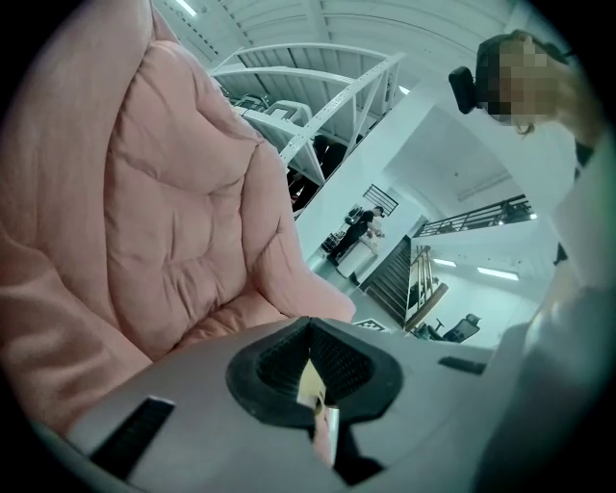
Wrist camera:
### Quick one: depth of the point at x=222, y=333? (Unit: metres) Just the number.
0.28

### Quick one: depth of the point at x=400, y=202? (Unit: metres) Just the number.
5.49

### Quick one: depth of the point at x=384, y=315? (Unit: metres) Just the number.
2.56

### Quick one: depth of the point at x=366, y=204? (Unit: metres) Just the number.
5.97

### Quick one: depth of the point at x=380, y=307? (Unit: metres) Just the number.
2.70

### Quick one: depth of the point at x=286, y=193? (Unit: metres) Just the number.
0.50

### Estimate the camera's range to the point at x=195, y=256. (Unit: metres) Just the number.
0.27

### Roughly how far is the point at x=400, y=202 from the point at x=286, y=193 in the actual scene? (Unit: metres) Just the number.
6.67

